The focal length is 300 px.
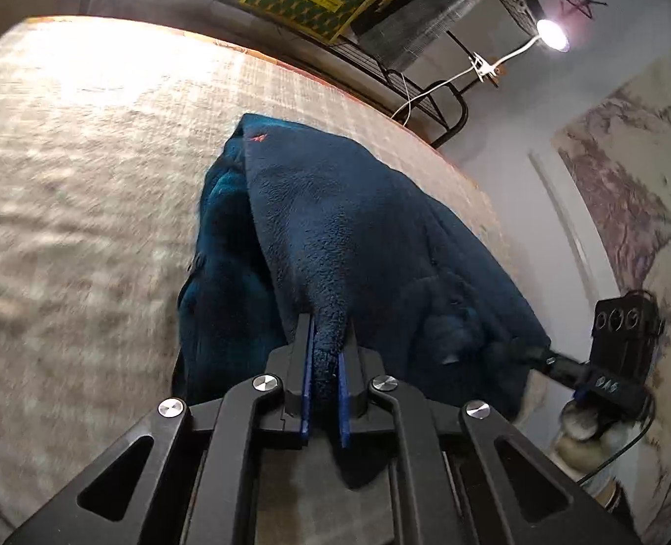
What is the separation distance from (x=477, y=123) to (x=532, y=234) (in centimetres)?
66.4

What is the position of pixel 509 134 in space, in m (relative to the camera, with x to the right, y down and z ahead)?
(0.885, -0.667, 1.213)

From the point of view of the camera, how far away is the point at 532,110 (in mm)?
1077

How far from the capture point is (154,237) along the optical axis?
0.202 meters

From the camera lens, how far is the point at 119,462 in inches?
1.79

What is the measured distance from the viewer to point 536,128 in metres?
1.085

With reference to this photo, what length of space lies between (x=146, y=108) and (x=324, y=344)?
0.991 ft

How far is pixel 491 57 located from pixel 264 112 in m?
1.451

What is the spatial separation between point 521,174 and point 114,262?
5.098ft

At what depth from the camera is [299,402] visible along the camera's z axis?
0.075m

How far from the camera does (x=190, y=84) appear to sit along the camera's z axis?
283mm

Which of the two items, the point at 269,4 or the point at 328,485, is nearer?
the point at 328,485

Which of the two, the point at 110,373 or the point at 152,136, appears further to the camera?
the point at 152,136

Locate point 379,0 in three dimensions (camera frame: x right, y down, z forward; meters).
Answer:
(0.151, -0.828, 0.637)

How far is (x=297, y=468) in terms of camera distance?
0.194 m

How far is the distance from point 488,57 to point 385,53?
0.850 metres

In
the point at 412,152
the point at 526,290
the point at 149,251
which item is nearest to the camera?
the point at 149,251

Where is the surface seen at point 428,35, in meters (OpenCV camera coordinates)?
(0.288, -0.688, 0.653)

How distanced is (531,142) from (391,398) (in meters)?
1.545

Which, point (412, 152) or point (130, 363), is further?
point (412, 152)

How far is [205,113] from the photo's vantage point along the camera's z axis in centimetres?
28.2

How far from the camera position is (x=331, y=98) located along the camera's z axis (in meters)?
0.473

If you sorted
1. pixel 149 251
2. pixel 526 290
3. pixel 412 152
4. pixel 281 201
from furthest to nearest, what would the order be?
pixel 526 290 → pixel 412 152 → pixel 149 251 → pixel 281 201
